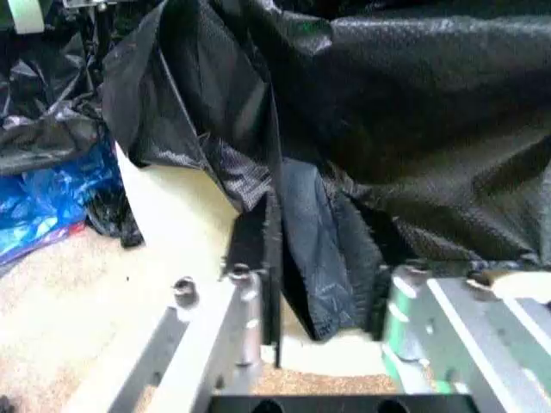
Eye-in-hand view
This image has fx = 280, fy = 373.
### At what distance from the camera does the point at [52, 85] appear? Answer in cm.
Approximately 50.0 centimeters.

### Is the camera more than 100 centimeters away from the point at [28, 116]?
No.

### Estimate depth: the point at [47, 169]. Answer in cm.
Approximately 53.7 centimeters.

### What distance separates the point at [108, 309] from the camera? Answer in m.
Approximately 0.529 meters.

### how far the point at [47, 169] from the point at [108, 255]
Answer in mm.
Approximately 167 millimeters.

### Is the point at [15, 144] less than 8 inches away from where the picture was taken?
No.

